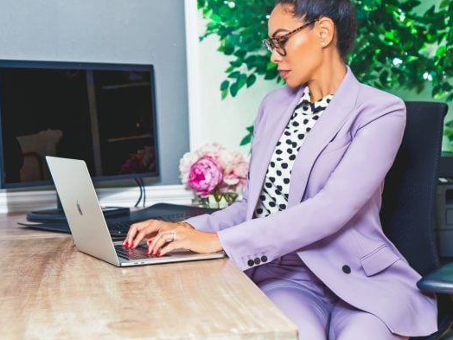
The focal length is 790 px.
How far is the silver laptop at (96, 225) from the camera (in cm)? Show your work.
Endpoints: (46, 155), (204, 259)
Physical size: about 40.0 cm
Size in the image = sqrt((204 - 46)^2 + (259 - 155)^2) = 189 px
Distance = focal length * physical size / size in the image = 790 * 40.0 / 189 = 167.2 cm
